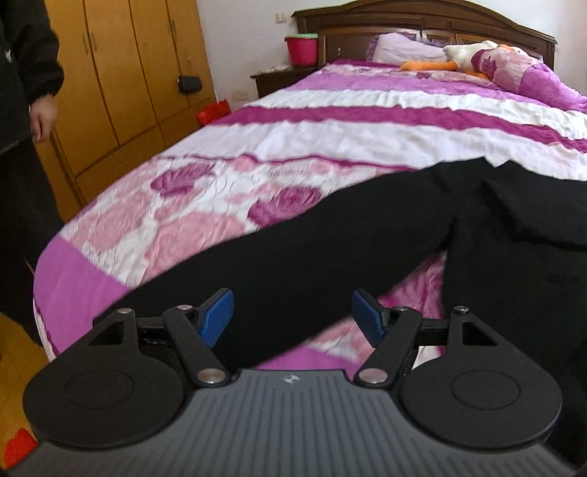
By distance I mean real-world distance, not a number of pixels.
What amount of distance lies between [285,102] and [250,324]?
0.78 meters

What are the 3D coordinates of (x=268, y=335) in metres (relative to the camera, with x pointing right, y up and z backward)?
(-0.016, -0.071, -0.175)

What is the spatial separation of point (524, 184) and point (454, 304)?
252mm

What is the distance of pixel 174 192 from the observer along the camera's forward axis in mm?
371

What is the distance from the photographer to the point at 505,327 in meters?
0.14

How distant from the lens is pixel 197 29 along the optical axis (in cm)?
188.7

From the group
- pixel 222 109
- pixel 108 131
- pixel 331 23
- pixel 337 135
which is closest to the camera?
pixel 337 135

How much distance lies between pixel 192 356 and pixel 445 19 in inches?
89.59

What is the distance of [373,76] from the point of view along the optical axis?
3.838ft

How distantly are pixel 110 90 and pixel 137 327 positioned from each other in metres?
1.93

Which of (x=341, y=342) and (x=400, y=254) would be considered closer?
(x=341, y=342)

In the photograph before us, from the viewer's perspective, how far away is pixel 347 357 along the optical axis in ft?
0.53

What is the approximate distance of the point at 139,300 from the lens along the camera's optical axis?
20.5cm

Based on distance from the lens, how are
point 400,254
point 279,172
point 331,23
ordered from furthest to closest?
point 331,23, point 279,172, point 400,254

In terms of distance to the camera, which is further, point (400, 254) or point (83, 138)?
point (83, 138)

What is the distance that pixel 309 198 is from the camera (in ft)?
0.99

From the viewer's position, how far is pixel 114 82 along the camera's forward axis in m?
1.33

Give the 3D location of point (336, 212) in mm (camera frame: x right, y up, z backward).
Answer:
(42, 17, -259)

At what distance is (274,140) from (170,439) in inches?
19.38

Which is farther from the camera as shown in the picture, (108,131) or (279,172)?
(108,131)

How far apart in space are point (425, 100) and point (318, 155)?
1.622 feet

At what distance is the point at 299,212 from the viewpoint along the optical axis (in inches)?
11.14

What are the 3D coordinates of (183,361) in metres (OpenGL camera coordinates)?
(-0.030, -0.036, -0.064)
